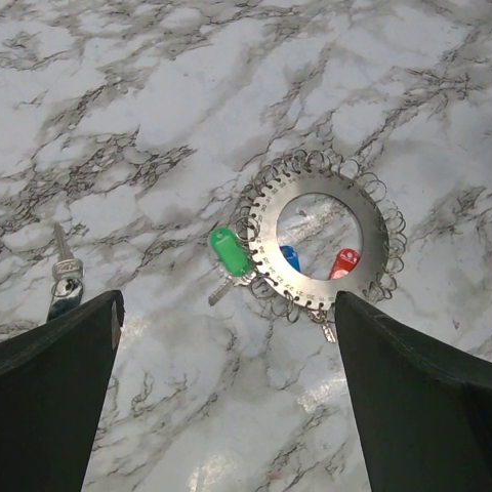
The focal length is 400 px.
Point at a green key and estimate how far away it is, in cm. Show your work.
Position in the image: (224, 243)
Edges: (216, 228), (243, 275)
Span in the image = √((243 - 216)² + (275 - 228)²) = 54 px
Actual span ≈ 5.0 cm
Depth = focal length · actual span / span in the image = 400 · 5.0 / 54 = 37.0 cm
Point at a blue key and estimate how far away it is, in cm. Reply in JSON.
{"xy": [288, 251], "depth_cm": 36.9}
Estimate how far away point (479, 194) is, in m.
0.423
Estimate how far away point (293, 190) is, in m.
0.383
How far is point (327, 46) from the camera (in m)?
0.433
